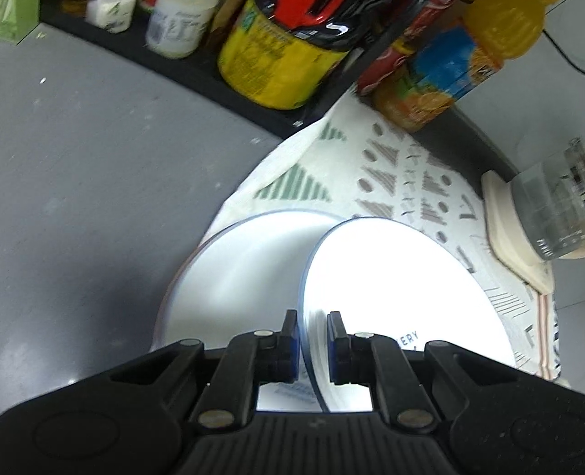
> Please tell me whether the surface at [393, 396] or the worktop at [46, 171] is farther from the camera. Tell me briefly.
I'd go with the worktop at [46, 171].
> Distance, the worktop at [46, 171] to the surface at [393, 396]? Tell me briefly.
I get 25.4 centimetres.
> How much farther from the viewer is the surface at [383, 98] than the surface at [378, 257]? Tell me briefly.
Roughly 20.3 centimetres farther from the camera.
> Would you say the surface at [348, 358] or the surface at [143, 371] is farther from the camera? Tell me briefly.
I'd go with the surface at [348, 358].
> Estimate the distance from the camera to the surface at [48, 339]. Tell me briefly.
It's 16.5 centimetres away.
